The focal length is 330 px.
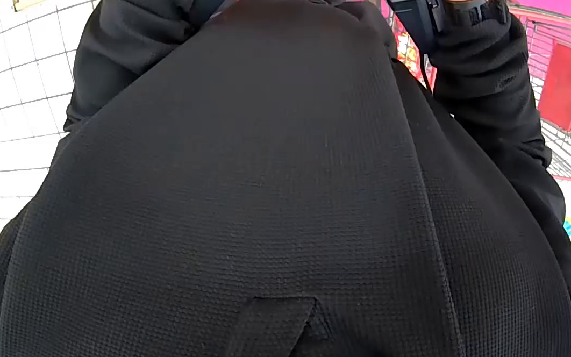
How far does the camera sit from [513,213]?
182 mm

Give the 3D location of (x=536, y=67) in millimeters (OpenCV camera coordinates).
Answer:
(867, -342, 843)

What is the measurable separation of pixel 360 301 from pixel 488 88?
0.719ft

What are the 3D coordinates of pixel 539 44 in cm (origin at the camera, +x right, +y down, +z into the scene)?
(86.4, -41.3, 79.7)

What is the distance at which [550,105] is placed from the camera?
32.00 inches

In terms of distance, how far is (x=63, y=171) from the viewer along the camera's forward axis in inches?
6.10

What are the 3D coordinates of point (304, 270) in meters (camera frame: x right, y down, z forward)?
(0.009, 0.042, 0.145)

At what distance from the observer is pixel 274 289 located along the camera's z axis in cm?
14.2

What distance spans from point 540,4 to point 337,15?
175.6 cm

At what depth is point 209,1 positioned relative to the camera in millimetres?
232

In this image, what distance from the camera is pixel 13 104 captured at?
135.6 centimetres

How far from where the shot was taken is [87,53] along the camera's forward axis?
0.744 feet

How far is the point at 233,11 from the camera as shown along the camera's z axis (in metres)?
0.28

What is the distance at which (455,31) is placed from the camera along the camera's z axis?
0.23 metres
